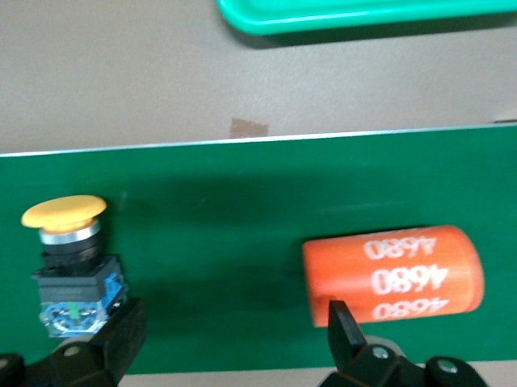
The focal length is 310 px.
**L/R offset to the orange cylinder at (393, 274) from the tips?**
right: 3.0 inches

